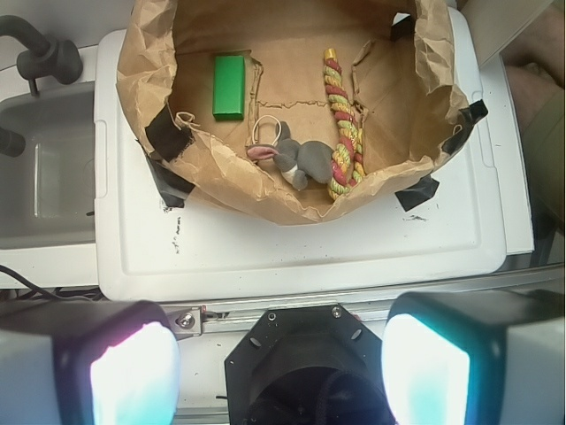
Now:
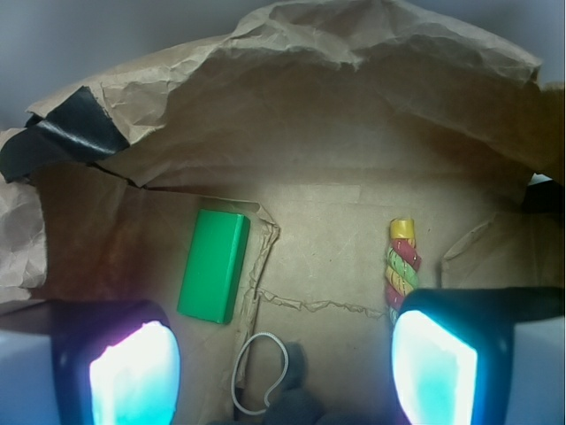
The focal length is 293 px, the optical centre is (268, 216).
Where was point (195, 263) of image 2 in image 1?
[219, 85]
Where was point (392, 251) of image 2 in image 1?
[326, 66]
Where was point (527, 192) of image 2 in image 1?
[391, 30]
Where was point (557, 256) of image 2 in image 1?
[410, 57]
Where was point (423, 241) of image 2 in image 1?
[341, 62]
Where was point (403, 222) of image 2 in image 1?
[330, 49]
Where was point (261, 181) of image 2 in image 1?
[247, 41]
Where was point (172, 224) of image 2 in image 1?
[195, 74]
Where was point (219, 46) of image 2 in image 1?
out of view
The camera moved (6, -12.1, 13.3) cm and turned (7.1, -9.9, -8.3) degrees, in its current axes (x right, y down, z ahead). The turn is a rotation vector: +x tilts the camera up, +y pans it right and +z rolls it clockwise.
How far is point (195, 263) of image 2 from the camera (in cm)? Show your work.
In image 1: (219, 85)
Lens distortion: small
Corrected for the turn = (219, 85) rotated by (-7.1, 9.9, 8.3) degrees = (287, 126)
Disparity in y = 126 - 263 = -137 px
Pixels from centre = 126 - 216 = -90 px
Depth = (focal length * move down - pixels from centre * move ahead) / disparity = (293 * (-12.1) - (-90) * 13.3) / (-137) = (-3545.3 - (-1197)) / (-137) = -2348.3 / (-137) = 17.1 cm
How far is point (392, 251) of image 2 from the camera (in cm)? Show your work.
In image 1: (326, 66)
Lens distortion: small
Corrected for the turn = (326, 66) rotated by (-7.1, 9.9, 8.3) degrees = (395, 116)
Disparity in y = 116 - 251 = -135 px
Pixels from centre = 116 - 216 = -100 px
Depth = (focal length * move down - pixels from centre * move ahead) / disparity = (293 * (-12.1) - (-100) * 13.3) / (-135) = (-3545.3 - (-1330)) / (-135) = -2215.3 / (-135) = 16.4 cm
